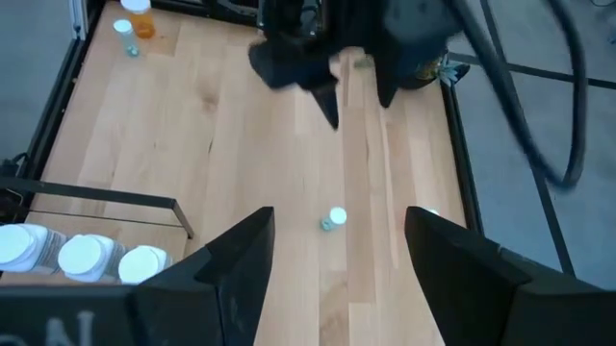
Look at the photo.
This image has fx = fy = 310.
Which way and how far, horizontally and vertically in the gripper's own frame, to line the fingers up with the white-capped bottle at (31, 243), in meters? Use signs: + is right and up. -0.295, -0.127
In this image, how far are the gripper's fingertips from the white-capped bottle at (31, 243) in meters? 0.367
